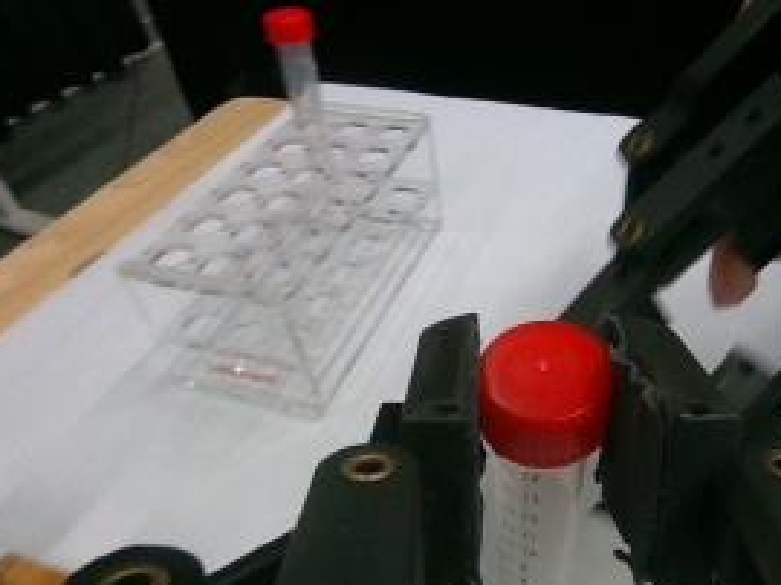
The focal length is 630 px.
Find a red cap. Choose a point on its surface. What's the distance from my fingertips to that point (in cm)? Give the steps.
Where the fingertips would meet: at (536, 390), depth ≈ 11.4 cm
Red cap: at (545, 369), depth ≈ 8.6 cm
Ahead = object depth − fingertip depth = 8.6 − 11.4 = -2.8 cm
Right of the fingertips ≈ -0.1 cm
Down from the fingertips ≈ -0.5 cm
Total distance = √(ahead² + right² + down²) = √((-2.8)² + (-0.1)² + (-0.5)²) = 2.8 cm
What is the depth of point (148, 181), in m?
0.490
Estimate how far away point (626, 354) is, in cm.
9.0
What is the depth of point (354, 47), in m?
1.211
